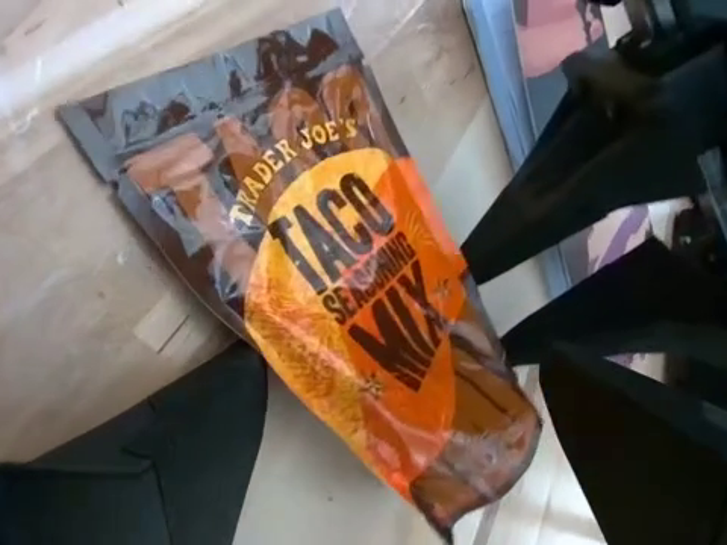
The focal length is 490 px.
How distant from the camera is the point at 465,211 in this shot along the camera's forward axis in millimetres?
164

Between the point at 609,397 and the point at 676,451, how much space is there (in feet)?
0.05

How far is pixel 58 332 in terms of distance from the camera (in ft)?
0.25

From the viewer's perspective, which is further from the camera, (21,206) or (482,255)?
(482,255)

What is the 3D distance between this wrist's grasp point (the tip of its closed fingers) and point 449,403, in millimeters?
14

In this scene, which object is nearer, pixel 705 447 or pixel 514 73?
pixel 705 447

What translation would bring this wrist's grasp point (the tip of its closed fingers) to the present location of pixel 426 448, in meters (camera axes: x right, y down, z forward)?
(0.004, 0.019, -0.003)

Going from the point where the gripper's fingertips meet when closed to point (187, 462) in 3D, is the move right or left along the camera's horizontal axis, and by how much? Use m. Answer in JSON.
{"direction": "left", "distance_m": 0.034}

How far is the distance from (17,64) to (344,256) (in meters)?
0.07

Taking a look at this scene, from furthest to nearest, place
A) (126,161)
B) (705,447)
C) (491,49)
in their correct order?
(491,49) > (126,161) > (705,447)

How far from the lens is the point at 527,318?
171 mm

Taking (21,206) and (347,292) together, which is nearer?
(21,206)

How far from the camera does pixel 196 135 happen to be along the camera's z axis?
0.10 m

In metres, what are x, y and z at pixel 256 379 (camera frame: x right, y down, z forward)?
(-0.021, 0.021, 0.094)

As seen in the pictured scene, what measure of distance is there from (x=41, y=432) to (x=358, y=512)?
0.07 metres

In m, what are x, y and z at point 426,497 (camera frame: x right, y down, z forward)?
(0.013, 0.048, 0.103)

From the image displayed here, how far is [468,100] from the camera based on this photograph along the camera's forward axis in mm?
170

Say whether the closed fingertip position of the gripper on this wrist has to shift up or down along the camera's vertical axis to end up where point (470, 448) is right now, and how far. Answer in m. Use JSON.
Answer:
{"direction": "down", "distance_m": 0.020}

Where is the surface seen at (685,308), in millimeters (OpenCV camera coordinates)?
(97, 11, 146)

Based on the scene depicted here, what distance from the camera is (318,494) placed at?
112 mm

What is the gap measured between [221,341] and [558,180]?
0.323 feet

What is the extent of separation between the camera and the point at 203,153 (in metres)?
0.10

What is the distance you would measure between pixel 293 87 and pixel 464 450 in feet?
0.30

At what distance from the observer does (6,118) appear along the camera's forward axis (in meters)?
0.07

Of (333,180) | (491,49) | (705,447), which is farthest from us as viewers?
(491,49)

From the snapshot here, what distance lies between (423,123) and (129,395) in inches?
4.35

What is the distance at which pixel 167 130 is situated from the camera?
9.2 cm
